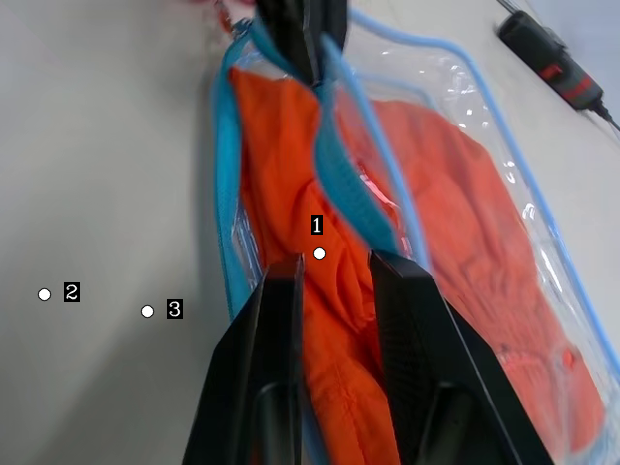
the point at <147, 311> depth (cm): 12.5
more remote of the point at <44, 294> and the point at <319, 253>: point at <319, 253>
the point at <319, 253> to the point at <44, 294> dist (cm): 8.8
